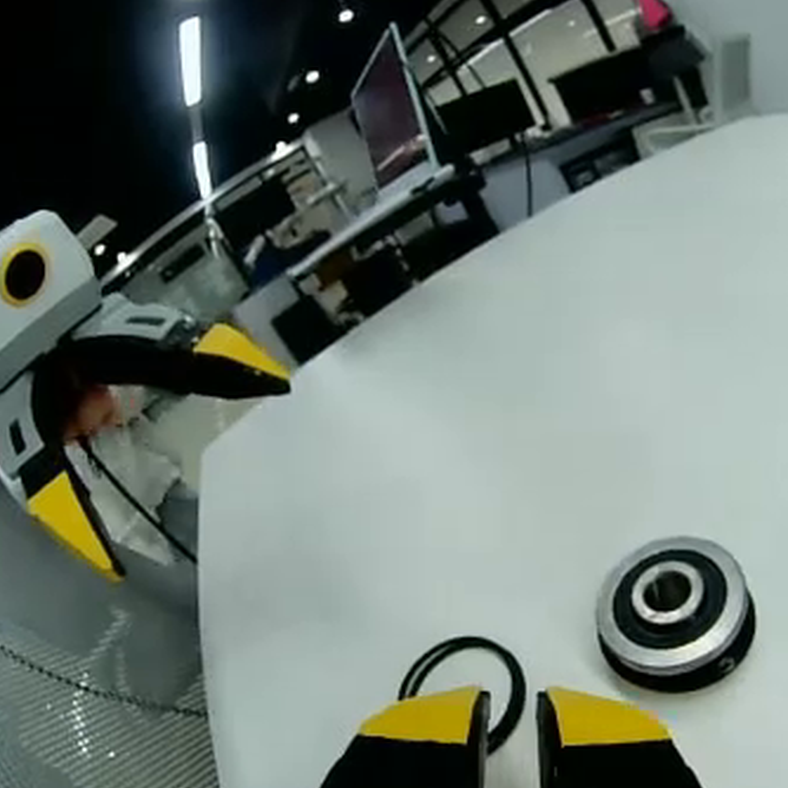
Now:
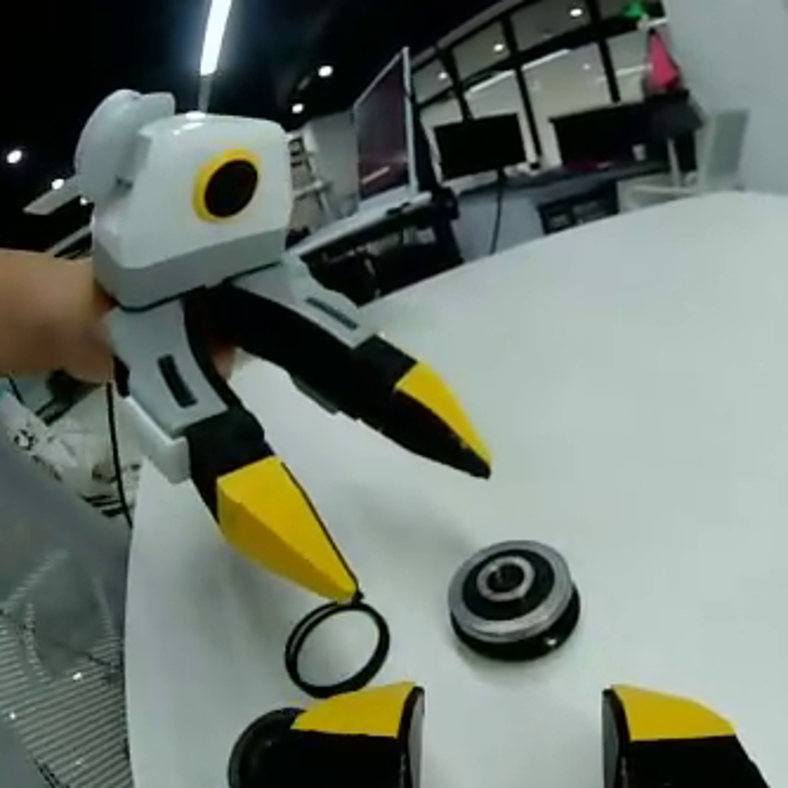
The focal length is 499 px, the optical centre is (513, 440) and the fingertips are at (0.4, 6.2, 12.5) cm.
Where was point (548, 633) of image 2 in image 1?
[726, 655]
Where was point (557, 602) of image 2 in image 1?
[735, 617]
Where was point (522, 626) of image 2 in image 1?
[699, 653]
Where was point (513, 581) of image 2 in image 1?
[677, 595]
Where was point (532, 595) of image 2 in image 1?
[704, 611]
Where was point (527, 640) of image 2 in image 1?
[703, 667]
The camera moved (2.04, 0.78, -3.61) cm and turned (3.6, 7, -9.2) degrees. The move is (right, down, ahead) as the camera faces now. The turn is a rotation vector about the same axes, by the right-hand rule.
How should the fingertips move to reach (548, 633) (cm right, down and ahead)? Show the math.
Match in image 1: (726, 655)
Lens distortion: too large to triangulate
Estimated depth ≈ 15.2 cm
Right of the camera ≈ 1.1 cm
Down from the camera ≈ 6.2 cm
Offset = (right, down, depth) − fingertips = (1.1, 6.2, 15.2) − (0.4, 6.2, 12.5) = (0.7, 0.0, 2.7) cm
Between the fingers? no
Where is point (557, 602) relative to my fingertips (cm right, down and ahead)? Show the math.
Match in image 1: (735, 617)
Lens distortion: too large to triangulate
Estimated depth ≈ 15.3 cm
Right of the camera ≈ 1.4 cm
Down from the camera ≈ 5.2 cm
Offset = (right, down, depth) − fingertips = (1.4, 5.2, 15.3) − (0.4, 6.2, 12.5) = (1.0, -1.0, 2.8) cm
Between the fingers? no
